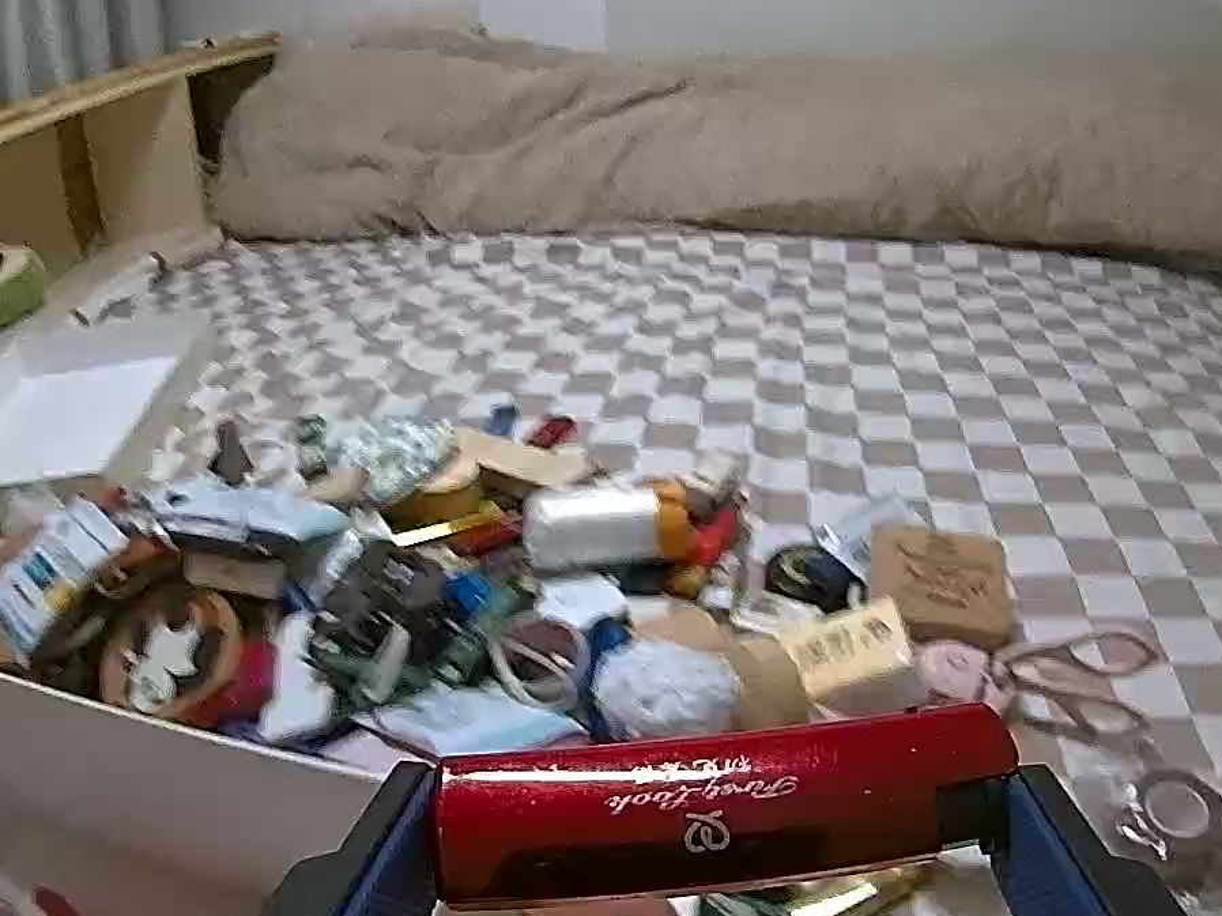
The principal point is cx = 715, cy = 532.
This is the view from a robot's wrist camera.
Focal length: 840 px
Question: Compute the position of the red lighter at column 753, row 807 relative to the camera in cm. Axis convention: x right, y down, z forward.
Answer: (0.3, 3.3, 10.6)

